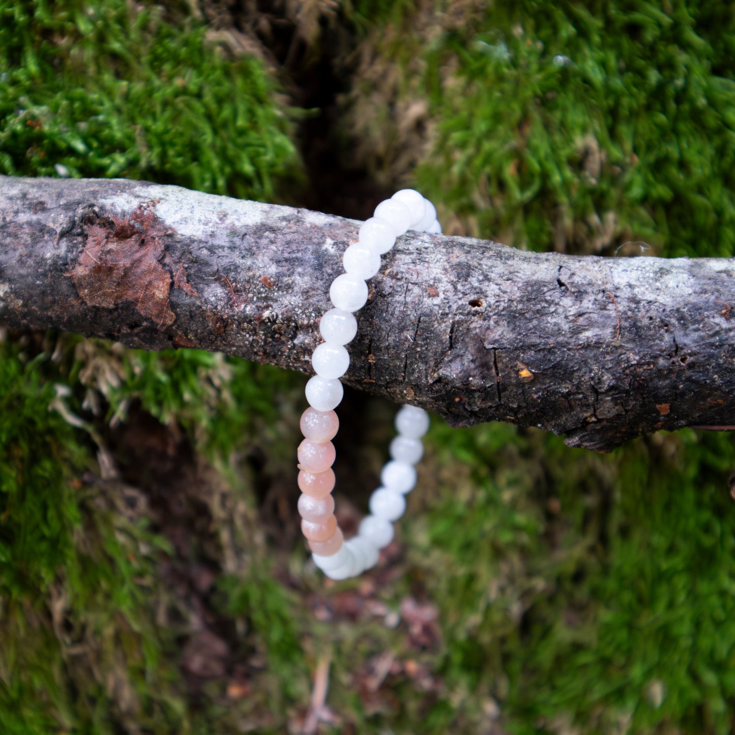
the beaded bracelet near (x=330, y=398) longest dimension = 6.8 cm.
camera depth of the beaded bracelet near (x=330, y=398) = 13.4 cm.
